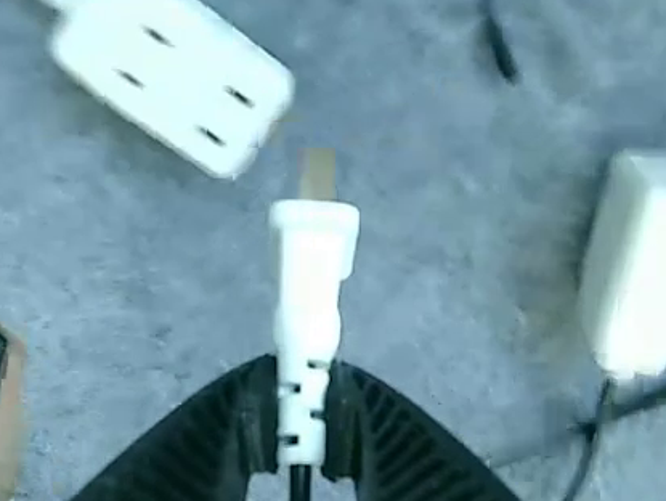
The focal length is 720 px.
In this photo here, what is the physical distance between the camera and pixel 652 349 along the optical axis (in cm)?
18.0

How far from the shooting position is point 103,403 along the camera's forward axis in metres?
0.22

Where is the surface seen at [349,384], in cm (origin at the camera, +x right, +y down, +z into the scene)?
(0.3, 2.3, 12.5)

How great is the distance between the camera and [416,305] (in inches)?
8.11

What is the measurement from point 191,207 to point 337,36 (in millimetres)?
61

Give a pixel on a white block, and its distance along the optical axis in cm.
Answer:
[647,264], 16.8 cm

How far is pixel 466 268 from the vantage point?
0.20 meters

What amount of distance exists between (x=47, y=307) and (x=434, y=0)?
136 mm

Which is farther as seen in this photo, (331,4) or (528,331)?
(528,331)

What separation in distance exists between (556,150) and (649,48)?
0.03 metres

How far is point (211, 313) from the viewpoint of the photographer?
210 mm

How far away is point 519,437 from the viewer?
0.729ft

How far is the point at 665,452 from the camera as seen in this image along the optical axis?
22.2cm

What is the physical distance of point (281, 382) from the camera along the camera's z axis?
12.7 cm

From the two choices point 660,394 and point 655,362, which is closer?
point 655,362

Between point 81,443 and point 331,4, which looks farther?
point 81,443

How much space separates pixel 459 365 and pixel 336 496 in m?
0.06

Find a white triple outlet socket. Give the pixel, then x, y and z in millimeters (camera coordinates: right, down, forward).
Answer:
(167, 85), at (-38, -38, 167)

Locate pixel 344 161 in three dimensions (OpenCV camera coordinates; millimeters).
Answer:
(3, -24, 191)

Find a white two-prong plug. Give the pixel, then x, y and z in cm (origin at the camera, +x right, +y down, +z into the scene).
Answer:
(308, 276), at (-0.4, 0.5, 13.0)
